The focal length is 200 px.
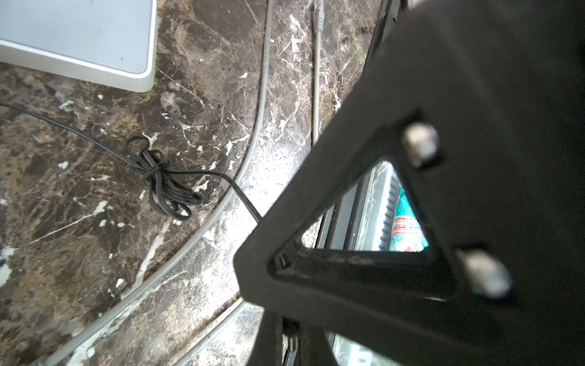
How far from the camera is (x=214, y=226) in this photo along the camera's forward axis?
18.3cm

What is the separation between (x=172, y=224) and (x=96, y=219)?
0.047 meters

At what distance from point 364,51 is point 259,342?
0.357m

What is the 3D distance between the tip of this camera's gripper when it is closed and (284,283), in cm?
4.3

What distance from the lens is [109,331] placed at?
14.3cm

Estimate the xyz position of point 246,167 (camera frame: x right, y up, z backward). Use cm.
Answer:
(-4.1, 1.3, -19.6)

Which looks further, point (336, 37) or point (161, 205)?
point (336, 37)

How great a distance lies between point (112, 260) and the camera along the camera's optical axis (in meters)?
0.147

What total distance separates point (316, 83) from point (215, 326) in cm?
26.0

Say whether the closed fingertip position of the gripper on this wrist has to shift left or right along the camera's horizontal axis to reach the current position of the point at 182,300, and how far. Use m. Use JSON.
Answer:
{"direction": "left", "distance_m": 0.086}

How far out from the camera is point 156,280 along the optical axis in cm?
15.3

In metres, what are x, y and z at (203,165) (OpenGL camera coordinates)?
(-0.077, 0.015, -0.183)

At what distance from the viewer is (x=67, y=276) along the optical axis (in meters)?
0.135

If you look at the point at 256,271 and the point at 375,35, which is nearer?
the point at 256,271

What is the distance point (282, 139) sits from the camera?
226 mm

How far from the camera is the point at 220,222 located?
7.32 inches

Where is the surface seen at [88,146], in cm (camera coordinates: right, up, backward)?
(-14.3, 2.4, -14.6)

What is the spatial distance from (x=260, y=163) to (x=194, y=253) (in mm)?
97

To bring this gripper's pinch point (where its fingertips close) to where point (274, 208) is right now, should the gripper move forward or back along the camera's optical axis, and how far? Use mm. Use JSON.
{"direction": "back", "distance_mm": 36}

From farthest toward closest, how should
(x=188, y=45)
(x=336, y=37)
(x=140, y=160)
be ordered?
(x=336, y=37)
(x=188, y=45)
(x=140, y=160)

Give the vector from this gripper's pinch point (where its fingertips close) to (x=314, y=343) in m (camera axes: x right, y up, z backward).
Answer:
(0.009, 0.005, 0.031)

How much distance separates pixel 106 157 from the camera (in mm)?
150

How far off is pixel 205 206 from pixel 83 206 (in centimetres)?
7.9

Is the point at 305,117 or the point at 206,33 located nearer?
the point at 206,33

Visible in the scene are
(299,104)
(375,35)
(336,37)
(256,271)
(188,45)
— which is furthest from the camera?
(375,35)

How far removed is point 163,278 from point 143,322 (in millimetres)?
30

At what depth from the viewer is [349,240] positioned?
0.859 feet
